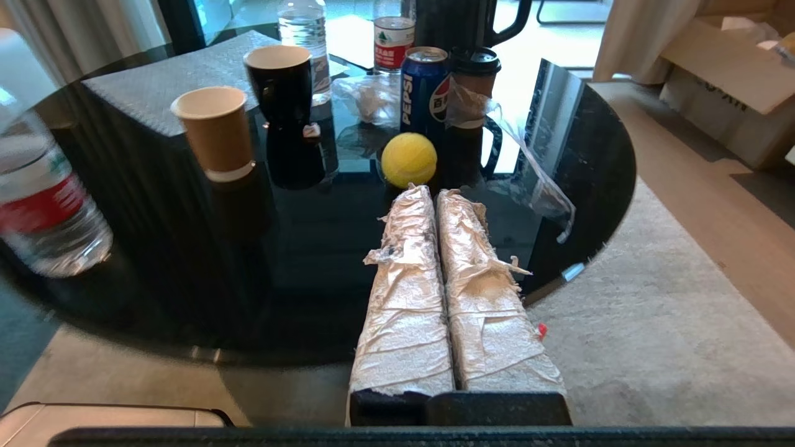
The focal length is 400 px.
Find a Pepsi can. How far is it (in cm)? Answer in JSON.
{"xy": [424, 94], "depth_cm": 52.4}
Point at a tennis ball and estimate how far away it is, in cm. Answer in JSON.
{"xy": [408, 159], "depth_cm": 46.0}
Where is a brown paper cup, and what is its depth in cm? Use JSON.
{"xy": [215, 132], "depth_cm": 44.9}
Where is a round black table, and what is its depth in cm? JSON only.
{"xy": [595, 156], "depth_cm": 56.0}
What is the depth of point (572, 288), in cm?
94.7
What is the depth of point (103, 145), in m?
0.551
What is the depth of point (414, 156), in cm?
46.0
